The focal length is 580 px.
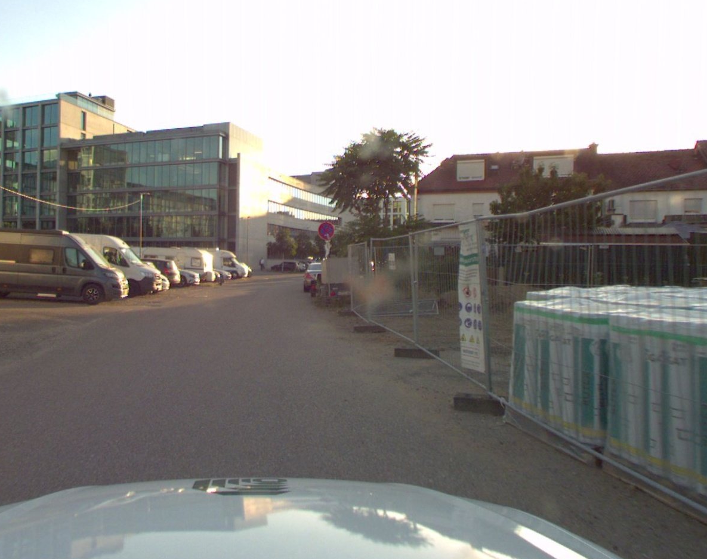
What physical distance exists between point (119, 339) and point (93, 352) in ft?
5.26

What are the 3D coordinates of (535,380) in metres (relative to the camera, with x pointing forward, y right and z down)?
(5.47, 1.47, 0.85)

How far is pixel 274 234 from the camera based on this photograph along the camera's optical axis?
245 ft

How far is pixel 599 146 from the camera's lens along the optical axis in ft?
126

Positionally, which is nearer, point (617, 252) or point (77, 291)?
point (77, 291)

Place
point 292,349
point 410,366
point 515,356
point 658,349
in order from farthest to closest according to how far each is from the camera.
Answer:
point 292,349 → point 410,366 → point 515,356 → point 658,349

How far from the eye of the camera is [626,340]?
14.6 ft

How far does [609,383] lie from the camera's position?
465cm

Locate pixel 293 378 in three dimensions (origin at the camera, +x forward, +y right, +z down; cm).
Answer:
(761, -87, 127)

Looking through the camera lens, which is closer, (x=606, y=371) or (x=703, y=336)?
(x=703, y=336)

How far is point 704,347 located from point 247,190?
7411cm

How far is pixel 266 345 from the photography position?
10321 mm

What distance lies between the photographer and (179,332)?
1180cm

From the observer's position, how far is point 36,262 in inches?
720

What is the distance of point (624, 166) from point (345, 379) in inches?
1456

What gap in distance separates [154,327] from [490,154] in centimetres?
3477

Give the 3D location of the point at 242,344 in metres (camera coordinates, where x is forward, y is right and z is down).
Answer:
(10.34, -2.10, 1.16)

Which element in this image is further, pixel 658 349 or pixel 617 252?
pixel 617 252

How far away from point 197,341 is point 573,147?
3724cm

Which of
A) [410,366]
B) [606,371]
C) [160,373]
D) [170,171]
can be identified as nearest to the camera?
[606,371]

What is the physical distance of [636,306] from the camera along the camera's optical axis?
501 centimetres

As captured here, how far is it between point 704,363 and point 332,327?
10093 mm

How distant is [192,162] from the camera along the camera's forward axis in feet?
243
